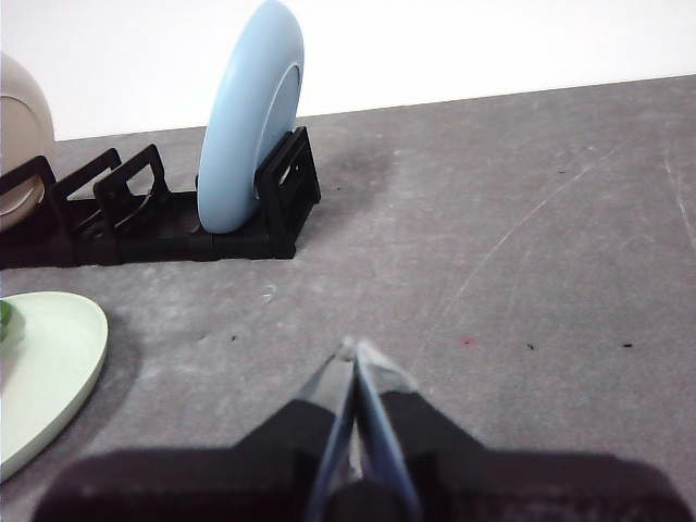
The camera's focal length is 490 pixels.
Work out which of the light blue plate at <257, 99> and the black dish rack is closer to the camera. the light blue plate
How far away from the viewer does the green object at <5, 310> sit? about 37.2cm
